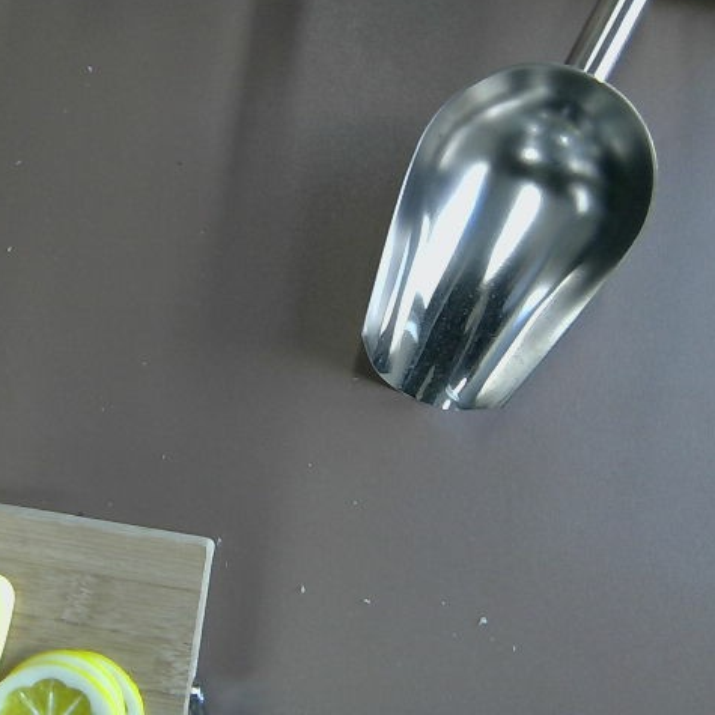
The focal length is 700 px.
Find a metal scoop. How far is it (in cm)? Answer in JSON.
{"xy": [527, 194], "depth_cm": 30.2}
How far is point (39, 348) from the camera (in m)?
0.330
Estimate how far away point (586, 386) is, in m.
0.317
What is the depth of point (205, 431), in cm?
32.3
